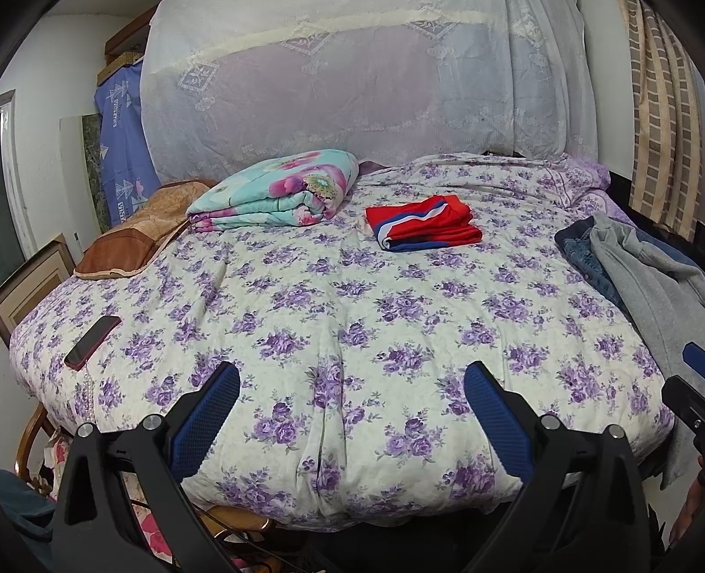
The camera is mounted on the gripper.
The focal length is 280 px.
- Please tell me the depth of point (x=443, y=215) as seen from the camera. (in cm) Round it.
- It's 56 centimeters away.
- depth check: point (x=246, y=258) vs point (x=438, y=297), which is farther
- My answer is point (x=246, y=258).
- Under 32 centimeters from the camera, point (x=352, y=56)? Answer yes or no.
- No.
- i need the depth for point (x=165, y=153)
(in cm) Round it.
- 90 centimeters, roughly.
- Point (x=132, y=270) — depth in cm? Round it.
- 54 centimeters, roughly.
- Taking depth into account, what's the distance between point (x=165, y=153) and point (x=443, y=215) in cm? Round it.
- Looks like 116 centimeters.
